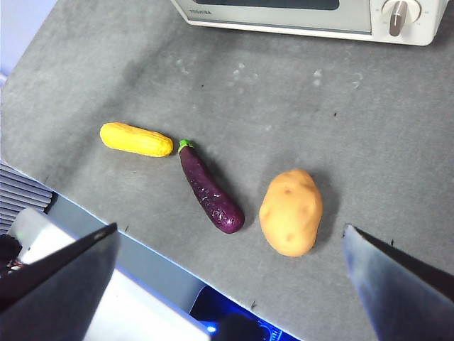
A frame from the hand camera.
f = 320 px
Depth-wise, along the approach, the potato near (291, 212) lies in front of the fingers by seventeen centimetres.
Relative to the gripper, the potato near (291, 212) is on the right.
